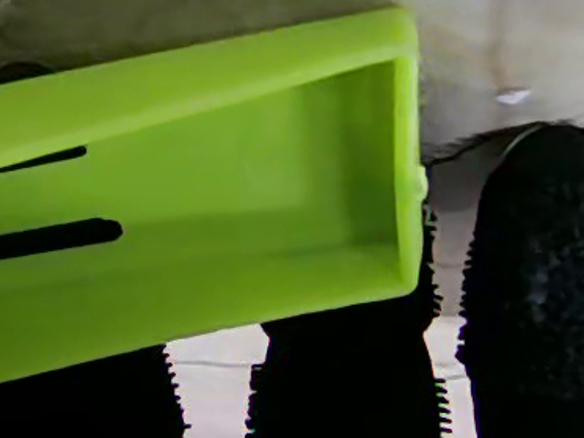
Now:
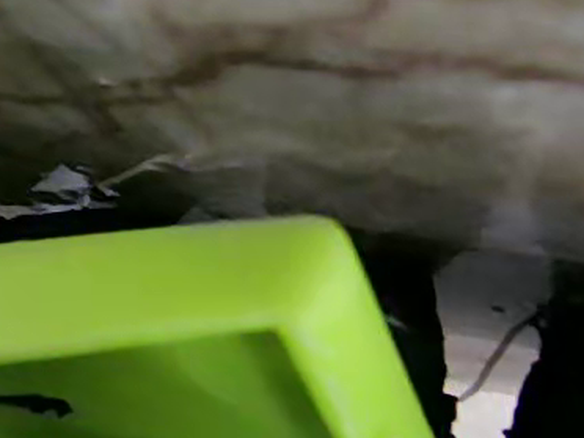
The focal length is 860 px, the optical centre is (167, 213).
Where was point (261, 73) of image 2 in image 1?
out of view
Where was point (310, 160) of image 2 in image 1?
out of view
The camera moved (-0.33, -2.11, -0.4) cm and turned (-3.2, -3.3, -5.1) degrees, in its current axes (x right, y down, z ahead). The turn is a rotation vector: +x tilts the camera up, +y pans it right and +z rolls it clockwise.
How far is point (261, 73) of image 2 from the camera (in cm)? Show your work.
Match in image 1: out of view, so can't triangulate
Depth ≈ 5.3 cm
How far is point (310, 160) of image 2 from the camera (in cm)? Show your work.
Match in image 1: out of view, so can't triangulate
Depth ≈ 6.4 cm
